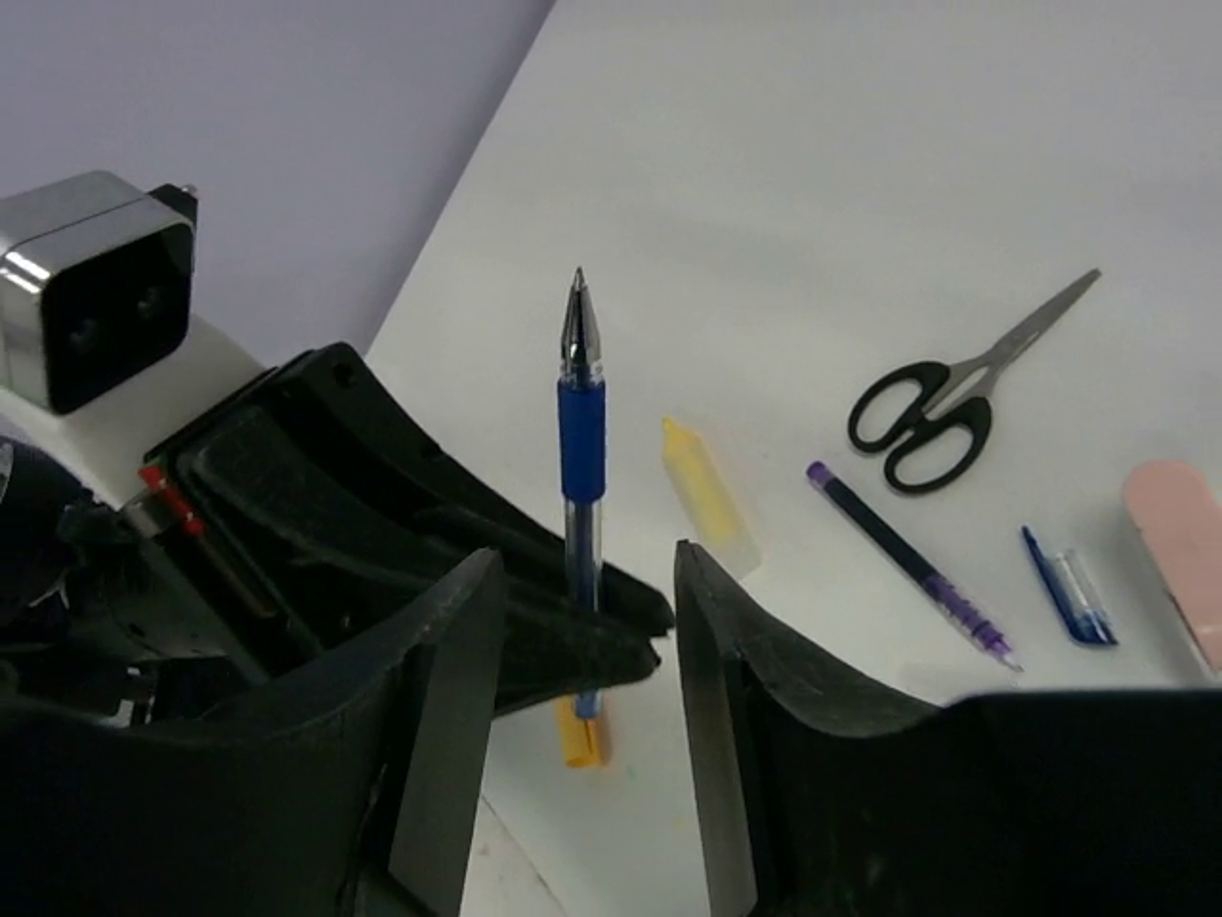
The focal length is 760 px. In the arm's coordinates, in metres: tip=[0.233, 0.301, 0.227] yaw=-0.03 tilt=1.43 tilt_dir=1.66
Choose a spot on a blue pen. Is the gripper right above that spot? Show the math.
Blue pen: pixel (579, 390)
Spot straight below the gripper: (939, 710)
Gap right in the image ≈ 0.005 m, ignoring height (the point only appears left of the landing spot because of the viewpoint)
Gap up in the image ≈ 0.033 m
Image right, in the arm's axes = (cos(yaw), sin(yaw)) = (cos(-0.03), sin(-0.03)) = (1.000, -0.030)
Image up, in the arm's axes = (-sin(yaw), cos(yaw)) = (0.030, 1.000)
Move = gap right × image right + gap up × image up = 0.005 × (1.000, -0.030) + 0.033 × (0.030, 1.000) = (0.006, 0.033) m
Target = tip + move = (0.233, 0.301) + (0.006, 0.033) = (0.239, 0.334) m
Length of the move = √(0.006² + 0.033²) = 0.034 m
Lined up (within 0.02 m)? 0.034 ≥ 0.02, so no
